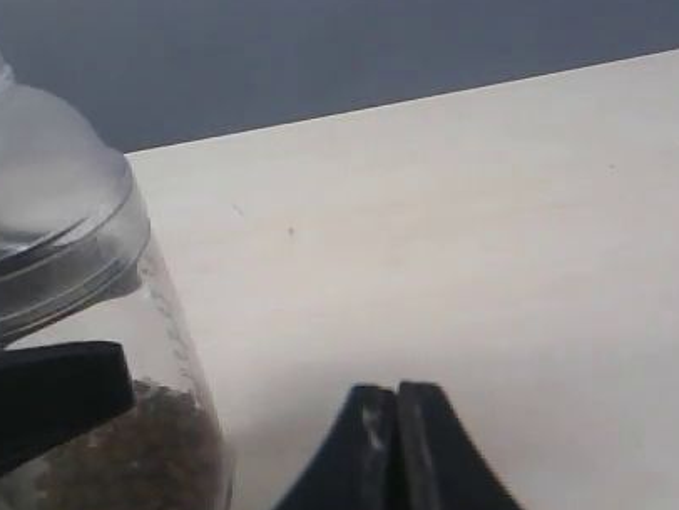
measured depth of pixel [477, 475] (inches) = 3.5
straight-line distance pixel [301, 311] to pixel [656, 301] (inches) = 6.9
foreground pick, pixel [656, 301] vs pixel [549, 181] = pixel [656, 301]
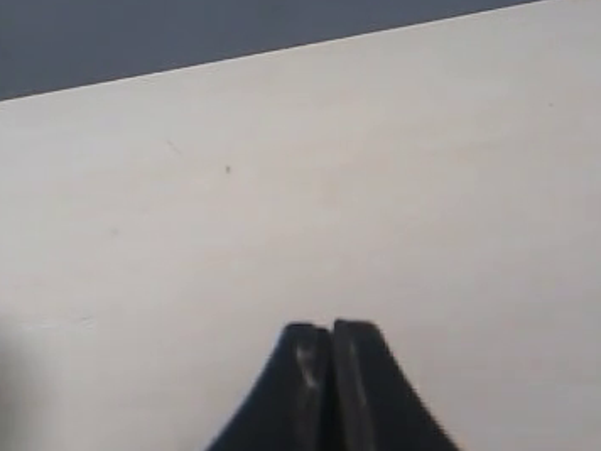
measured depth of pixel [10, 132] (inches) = 23.2
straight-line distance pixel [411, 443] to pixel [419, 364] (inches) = 10.4
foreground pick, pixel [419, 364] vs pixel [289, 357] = pixel [289, 357]
